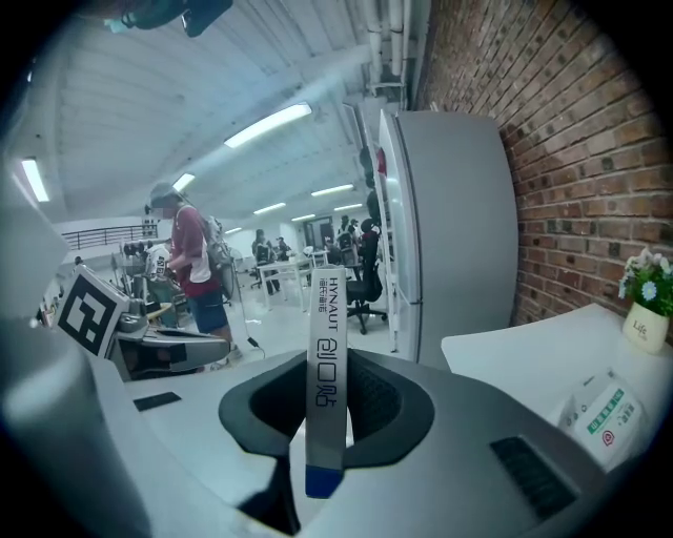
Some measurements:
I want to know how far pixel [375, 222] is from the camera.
around 151 cm
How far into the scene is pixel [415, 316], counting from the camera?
around 63 cm
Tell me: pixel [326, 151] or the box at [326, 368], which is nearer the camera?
the box at [326, 368]
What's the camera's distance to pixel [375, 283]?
around 161 cm
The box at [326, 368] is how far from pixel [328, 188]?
around 414 cm
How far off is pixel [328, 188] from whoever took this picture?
around 366 cm
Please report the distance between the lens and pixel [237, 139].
around 143 cm
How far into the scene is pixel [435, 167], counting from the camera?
around 50 cm
